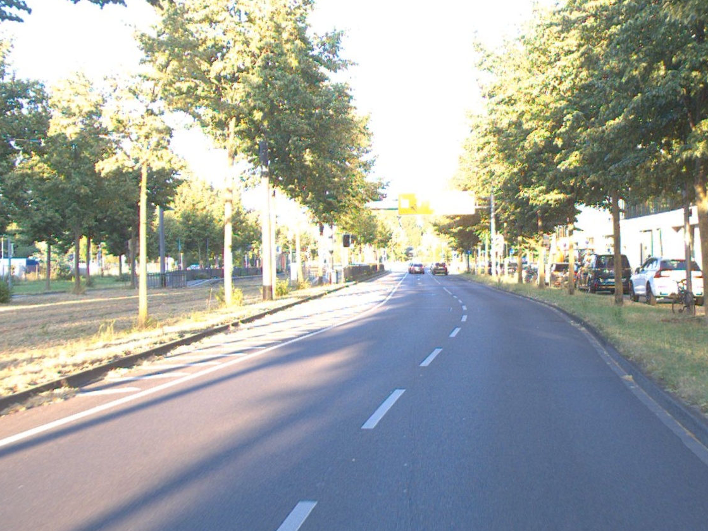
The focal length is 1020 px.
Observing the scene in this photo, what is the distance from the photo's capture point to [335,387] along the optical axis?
12.2 m

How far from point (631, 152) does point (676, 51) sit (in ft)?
17.6

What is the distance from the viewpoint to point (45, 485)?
23.4 ft

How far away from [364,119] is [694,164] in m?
27.6

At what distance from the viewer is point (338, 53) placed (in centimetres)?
3261

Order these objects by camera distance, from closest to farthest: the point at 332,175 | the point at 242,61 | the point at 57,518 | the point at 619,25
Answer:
the point at 57,518, the point at 619,25, the point at 242,61, the point at 332,175

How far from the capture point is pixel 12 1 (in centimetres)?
1207

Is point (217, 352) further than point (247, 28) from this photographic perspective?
No

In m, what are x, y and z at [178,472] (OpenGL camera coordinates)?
(-1.24, -1.40, -7.40)

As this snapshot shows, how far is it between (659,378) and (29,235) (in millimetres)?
74861

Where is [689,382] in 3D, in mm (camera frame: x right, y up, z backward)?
(3550, -1184, -10523)

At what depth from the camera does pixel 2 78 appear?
41.2 metres

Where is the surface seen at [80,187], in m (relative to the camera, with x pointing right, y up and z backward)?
(-12.83, 3.51, -49.74)

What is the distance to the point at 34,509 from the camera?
21.0ft

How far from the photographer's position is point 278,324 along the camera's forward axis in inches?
935

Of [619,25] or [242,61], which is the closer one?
[619,25]

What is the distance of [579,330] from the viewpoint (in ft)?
71.2

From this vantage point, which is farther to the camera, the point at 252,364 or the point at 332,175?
the point at 332,175

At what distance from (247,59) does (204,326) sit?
11.2 m

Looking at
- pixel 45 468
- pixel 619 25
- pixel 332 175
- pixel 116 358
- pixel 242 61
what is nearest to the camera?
pixel 45 468

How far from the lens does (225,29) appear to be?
109ft

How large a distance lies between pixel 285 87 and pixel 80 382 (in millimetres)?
17850

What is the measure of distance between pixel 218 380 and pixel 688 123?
1483 cm
